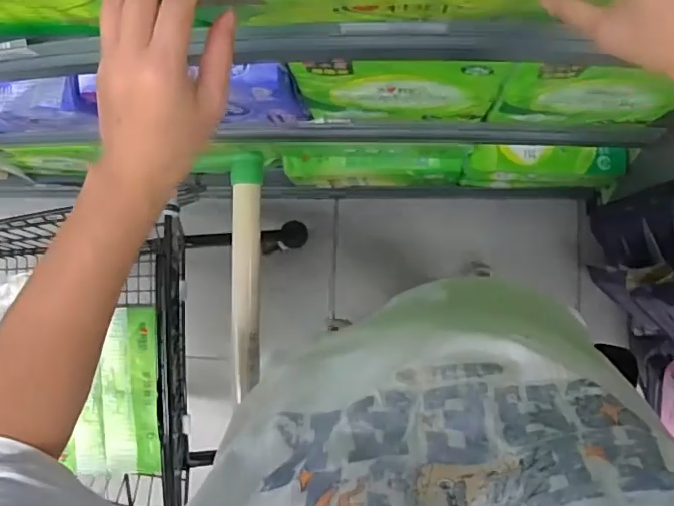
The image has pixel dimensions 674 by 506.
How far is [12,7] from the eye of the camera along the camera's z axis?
1.698 feet

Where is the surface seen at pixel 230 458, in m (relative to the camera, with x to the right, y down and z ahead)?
(-0.060, 0.117, 0.335)

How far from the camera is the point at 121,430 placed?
87.1 centimetres

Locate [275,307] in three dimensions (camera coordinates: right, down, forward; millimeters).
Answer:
(-139, 124, 1401)

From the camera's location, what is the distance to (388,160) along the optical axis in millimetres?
1174

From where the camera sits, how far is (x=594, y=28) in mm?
326

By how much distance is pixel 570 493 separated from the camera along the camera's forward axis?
23.9 centimetres

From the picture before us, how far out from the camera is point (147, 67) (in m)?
0.313

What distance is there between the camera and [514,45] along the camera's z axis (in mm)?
610

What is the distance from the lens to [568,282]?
4.718 feet

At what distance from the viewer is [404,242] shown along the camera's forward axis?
1.516m
